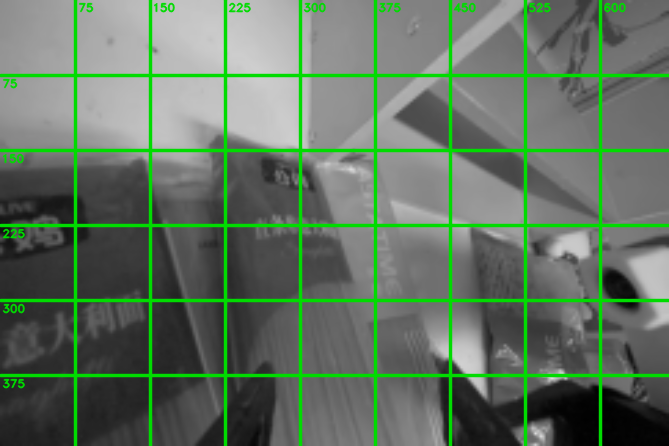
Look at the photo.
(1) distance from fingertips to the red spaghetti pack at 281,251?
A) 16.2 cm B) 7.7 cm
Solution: B) 7.7 cm
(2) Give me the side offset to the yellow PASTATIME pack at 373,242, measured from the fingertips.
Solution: 1.7 cm right
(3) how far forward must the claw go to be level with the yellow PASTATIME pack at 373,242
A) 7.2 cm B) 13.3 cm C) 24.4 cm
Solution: B) 13.3 cm
